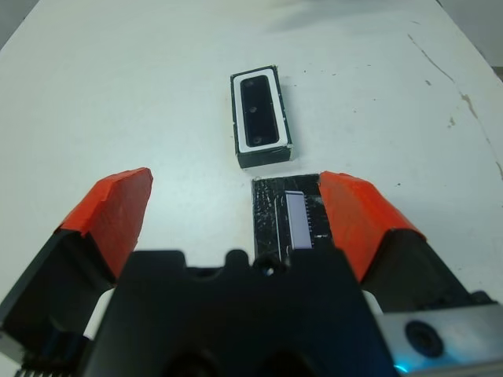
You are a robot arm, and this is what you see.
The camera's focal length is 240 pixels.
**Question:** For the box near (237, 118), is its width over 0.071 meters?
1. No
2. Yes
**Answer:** 1

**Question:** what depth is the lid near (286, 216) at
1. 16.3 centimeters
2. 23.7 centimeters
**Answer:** 1

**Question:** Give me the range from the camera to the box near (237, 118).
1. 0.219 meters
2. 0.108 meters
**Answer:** 1

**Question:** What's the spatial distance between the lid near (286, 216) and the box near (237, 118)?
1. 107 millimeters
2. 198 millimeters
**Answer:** 1

